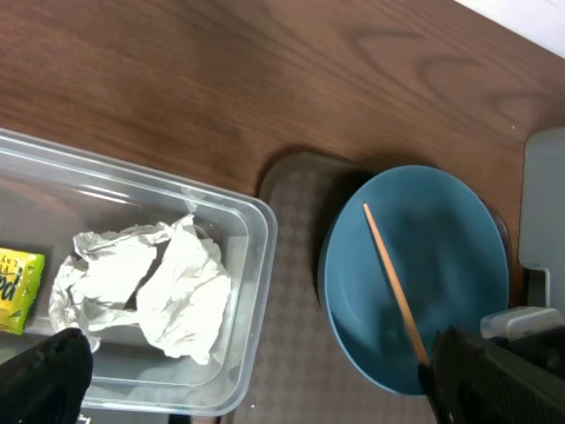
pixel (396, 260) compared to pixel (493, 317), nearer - Pixel (493, 317).
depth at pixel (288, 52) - 37.6 cm.
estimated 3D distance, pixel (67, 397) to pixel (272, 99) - 32.1 cm.
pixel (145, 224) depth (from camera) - 30.6 cm.
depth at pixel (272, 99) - 36.4 cm.
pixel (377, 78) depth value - 41.4 cm.
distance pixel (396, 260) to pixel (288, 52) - 23.3 cm.
